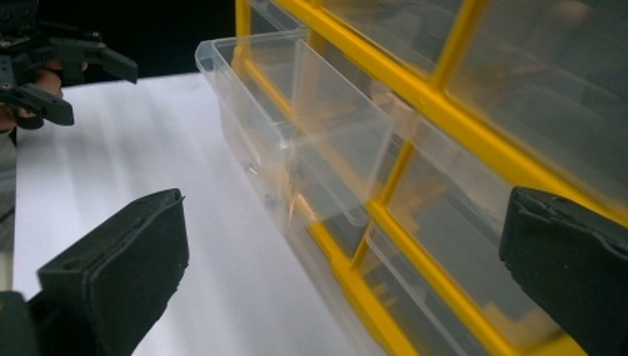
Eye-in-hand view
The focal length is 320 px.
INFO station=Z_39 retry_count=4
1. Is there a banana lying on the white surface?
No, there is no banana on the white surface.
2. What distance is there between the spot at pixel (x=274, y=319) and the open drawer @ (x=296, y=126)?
0.173 meters
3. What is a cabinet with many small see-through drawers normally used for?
Storing and sorting small items
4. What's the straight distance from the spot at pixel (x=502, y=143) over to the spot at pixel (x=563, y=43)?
0.044 meters
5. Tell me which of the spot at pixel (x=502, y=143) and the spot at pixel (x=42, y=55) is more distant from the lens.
the spot at pixel (x=42, y=55)
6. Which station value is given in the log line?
The station value is Z_39.
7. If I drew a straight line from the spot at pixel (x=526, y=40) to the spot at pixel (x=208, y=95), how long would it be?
0.460 meters
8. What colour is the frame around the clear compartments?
Yellow
